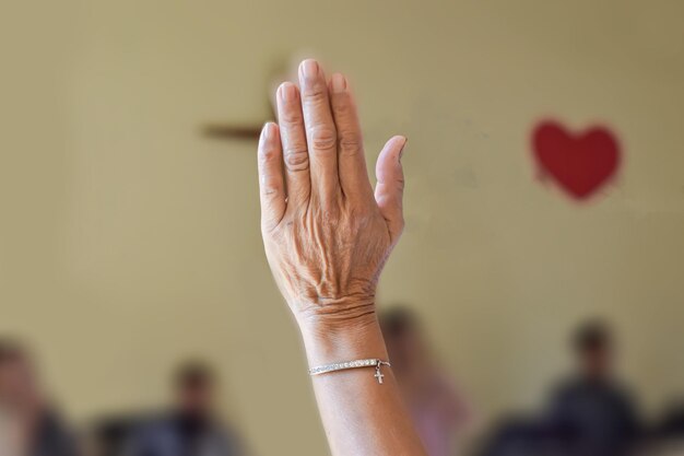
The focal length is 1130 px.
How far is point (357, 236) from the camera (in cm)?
77.9
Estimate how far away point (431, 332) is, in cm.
109.6
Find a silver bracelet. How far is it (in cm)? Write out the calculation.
Location: (352, 365)
Endpoints: (309, 369), (391, 365)
Size in the image = sqrt((391 - 309)^2 + (369 - 365)^2) = 82 px
Physical size ≈ 5.6 cm
Distance = focal length * physical size / size in the image = 1130 * 5.6 / 82 = 77.2 cm
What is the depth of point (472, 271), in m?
1.129
